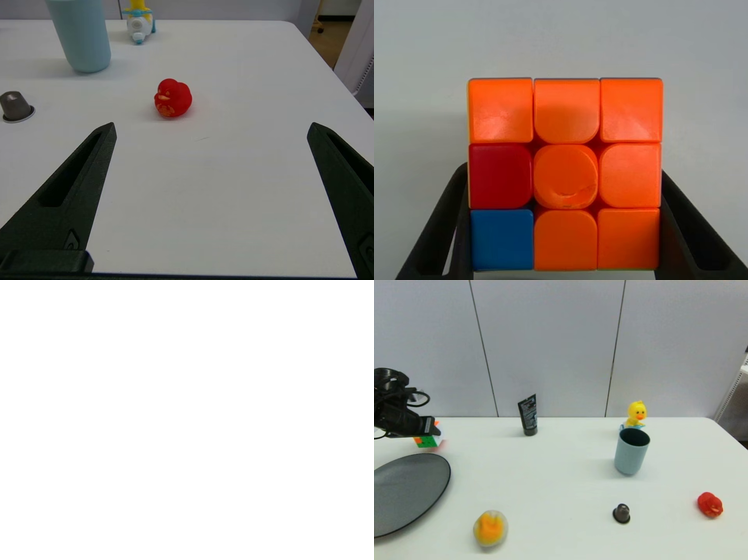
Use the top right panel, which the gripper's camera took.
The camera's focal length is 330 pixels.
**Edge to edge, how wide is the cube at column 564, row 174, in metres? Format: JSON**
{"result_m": 0.020}

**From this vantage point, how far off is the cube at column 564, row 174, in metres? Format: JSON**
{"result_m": 0.102}

